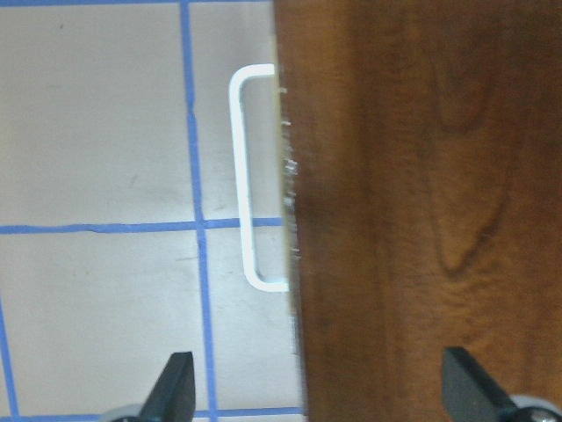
<question>Left/right offset of the white handle with respect to the end effector?
A. right by 1.7 inches B. left by 1.7 inches</question>
<answer>B</answer>
<question>How far above or below the gripper's pointing line does the white handle sit in the in-hand camera?
A. up by 7.0 inches B. down by 7.0 inches</question>
<answer>A</answer>
<question>What's the distance from my viewpoint to the white handle?
A. 17.2 inches B. 28.4 inches</question>
<answer>A</answer>
